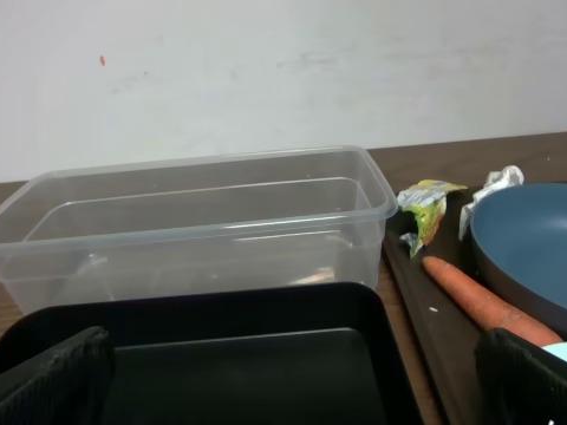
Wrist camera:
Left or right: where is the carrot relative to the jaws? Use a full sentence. From the hand's current position, the carrot is to the right.
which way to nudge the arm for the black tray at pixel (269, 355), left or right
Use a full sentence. Measured against the claw, the black tray at pixel (269, 355) lies left.
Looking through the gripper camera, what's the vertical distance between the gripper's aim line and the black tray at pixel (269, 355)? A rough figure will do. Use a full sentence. To bring the jaws onto the black tray at pixel (269, 355) vertically in the wrist view, the gripper should travel 15 centimetres down.
